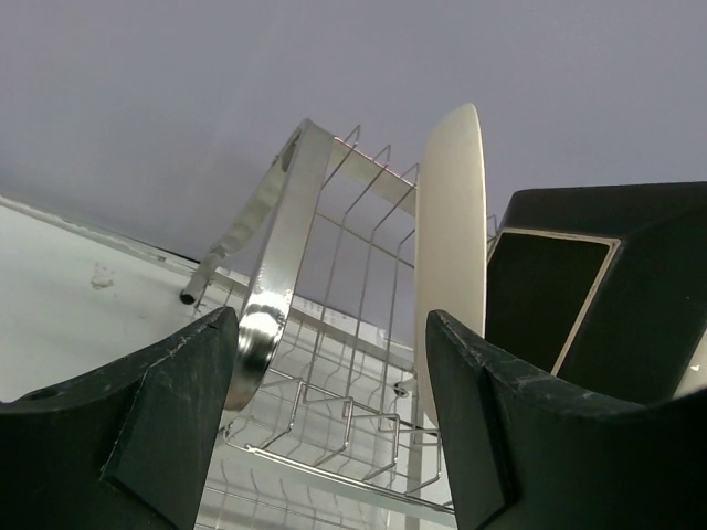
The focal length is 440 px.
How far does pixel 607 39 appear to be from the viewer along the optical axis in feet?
1.20

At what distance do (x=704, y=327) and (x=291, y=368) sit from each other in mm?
512

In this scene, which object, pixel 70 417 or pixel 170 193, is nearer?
pixel 70 417

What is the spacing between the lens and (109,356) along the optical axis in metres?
0.52

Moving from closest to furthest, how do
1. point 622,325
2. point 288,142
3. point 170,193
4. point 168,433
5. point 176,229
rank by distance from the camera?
point 168,433 → point 622,325 → point 288,142 → point 170,193 → point 176,229

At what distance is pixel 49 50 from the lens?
0.40 m

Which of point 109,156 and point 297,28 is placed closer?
point 297,28

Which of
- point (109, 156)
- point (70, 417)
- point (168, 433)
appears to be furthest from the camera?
point (109, 156)

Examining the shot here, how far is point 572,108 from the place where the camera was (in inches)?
16.36

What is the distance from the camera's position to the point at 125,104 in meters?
0.44

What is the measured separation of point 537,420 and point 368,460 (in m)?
0.64

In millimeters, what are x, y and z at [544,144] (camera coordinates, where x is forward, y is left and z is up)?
(448, -207, 130)

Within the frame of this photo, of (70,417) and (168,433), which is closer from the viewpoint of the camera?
(70,417)

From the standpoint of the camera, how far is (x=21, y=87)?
42.8 centimetres

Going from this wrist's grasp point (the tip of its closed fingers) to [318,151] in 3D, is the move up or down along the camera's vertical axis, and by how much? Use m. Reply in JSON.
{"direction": "up", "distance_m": 0.086}

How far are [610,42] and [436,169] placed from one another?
280 mm

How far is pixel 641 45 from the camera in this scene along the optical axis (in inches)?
14.42

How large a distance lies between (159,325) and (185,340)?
0.51 metres

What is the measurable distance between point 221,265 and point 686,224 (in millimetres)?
514

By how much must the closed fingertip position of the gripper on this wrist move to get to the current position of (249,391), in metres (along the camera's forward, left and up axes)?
(0.031, 0.035, -0.034)

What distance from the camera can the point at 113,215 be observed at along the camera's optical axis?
1.900ft

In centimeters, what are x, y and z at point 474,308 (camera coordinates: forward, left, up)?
(17.7, -5.3, -1.6)

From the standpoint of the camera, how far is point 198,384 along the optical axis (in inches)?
4.46

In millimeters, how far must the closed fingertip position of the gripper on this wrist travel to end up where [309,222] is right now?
86

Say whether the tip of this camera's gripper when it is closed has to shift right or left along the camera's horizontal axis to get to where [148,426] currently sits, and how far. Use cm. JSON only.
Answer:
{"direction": "left", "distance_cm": 3.4}

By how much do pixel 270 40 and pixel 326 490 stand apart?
14.17 inches

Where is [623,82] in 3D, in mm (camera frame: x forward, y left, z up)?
(393, -255, 171)
